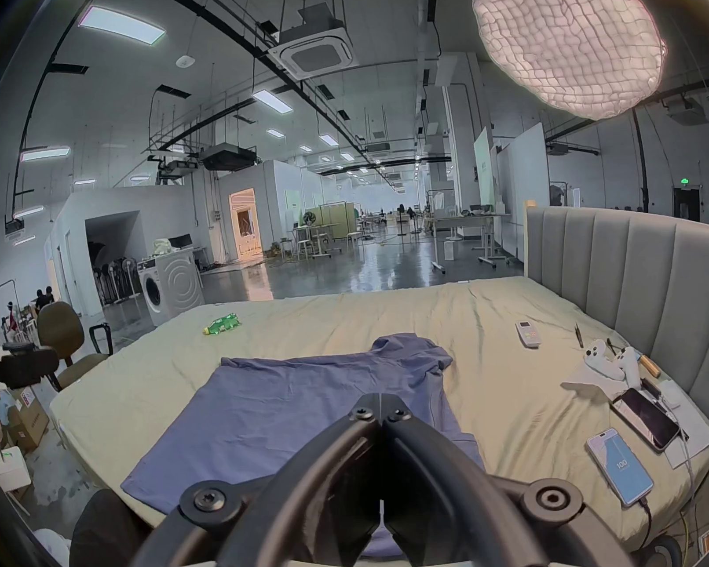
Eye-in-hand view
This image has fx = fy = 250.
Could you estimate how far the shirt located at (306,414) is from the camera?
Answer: about 465 millimeters
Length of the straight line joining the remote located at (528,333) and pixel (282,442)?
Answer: about 676 millimeters
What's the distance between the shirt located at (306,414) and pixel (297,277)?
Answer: about 4048 millimeters
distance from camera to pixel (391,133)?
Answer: about 7411 millimeters
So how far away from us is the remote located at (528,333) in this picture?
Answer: about 580 millimeters
